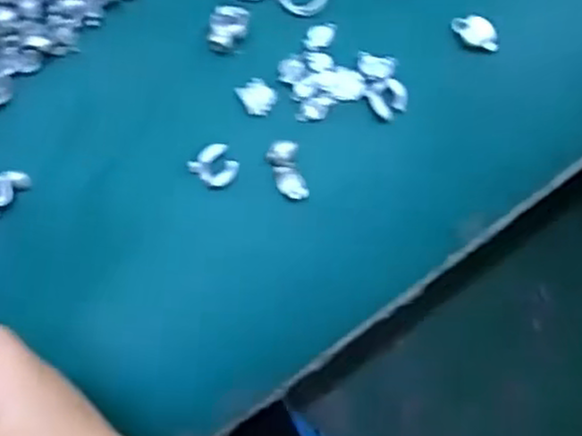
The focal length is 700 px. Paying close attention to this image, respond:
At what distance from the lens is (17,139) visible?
0.908ft

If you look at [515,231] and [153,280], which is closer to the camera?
[153,280]

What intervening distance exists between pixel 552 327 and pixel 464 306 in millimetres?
128

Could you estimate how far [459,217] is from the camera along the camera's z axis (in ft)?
0.96

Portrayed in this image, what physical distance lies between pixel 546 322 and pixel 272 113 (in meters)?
0.85

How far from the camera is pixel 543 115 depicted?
30.2 centimetres

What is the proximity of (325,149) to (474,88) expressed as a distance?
6.9cm

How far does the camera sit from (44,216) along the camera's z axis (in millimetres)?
273

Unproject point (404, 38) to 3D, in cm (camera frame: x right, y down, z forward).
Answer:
(4.8, -7.6, 29.8)

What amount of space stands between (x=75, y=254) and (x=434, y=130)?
154mm

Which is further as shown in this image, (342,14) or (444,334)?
(444,334)

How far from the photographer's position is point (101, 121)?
0.926 ft

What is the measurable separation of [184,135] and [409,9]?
110 millimetres

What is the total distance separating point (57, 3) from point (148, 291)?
0.12 m

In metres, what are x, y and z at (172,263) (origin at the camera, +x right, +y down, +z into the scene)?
(-0.048, 0.018, 0.283)

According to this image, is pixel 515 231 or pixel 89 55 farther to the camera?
pixel 515 231

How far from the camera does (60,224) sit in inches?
10.79

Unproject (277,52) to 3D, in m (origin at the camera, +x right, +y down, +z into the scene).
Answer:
(-0.006, -0.069, 0.292)

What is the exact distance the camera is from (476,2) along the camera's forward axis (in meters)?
0.30

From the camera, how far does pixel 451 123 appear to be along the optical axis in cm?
29.6

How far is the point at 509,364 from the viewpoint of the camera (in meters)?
1.03
